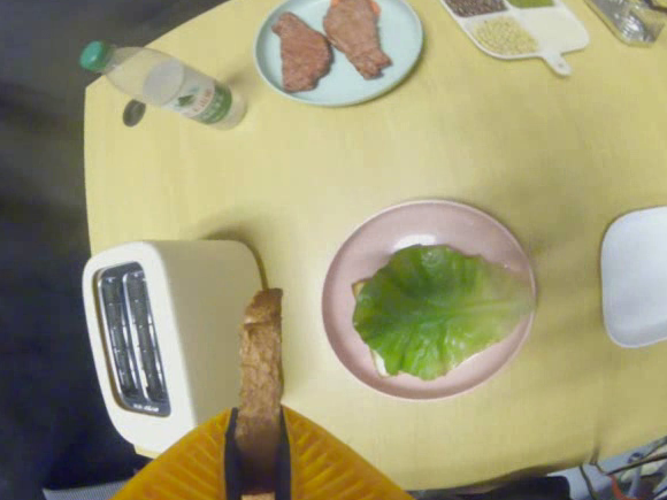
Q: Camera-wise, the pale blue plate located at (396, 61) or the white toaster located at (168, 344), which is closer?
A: The white toaster
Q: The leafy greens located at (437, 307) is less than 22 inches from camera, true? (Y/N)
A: Y
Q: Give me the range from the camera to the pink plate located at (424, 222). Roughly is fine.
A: 14 inches
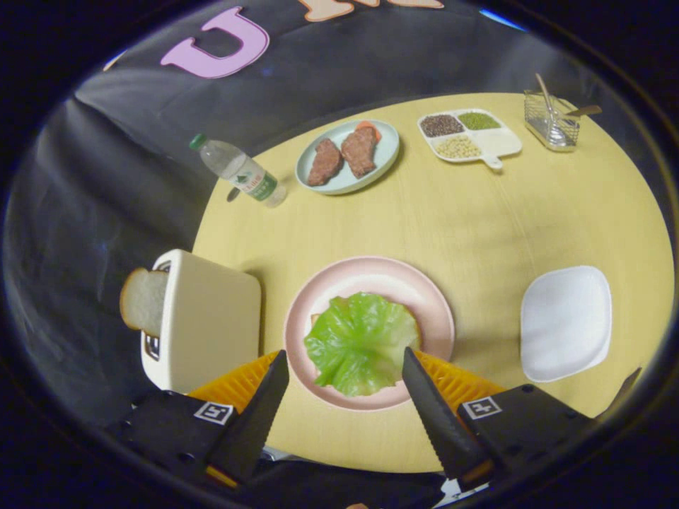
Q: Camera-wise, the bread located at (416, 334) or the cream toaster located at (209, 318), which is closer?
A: The bread
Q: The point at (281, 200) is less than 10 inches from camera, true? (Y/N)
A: N
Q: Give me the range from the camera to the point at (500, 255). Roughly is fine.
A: 9 inches
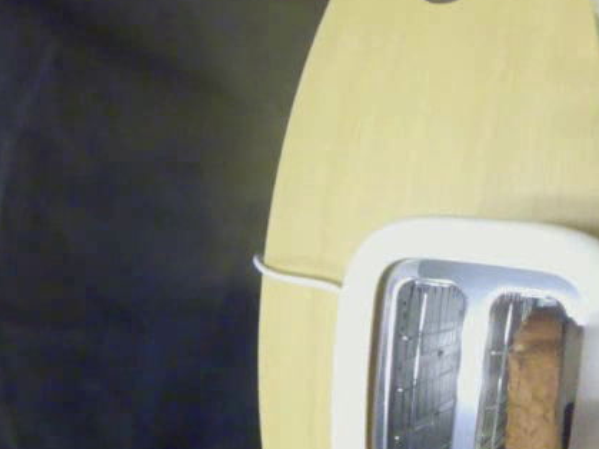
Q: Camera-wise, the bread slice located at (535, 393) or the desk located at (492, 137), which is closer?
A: The bread slice
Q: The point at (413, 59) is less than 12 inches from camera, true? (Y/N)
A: N
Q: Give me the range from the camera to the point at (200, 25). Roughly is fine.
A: 23 inches
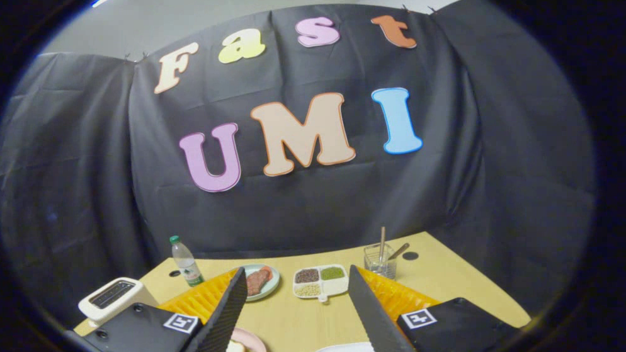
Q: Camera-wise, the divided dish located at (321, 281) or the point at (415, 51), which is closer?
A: The divided dish located at (321, 281)
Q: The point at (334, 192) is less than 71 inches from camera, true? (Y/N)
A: Y
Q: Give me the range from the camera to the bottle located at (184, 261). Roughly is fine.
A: 18 inches
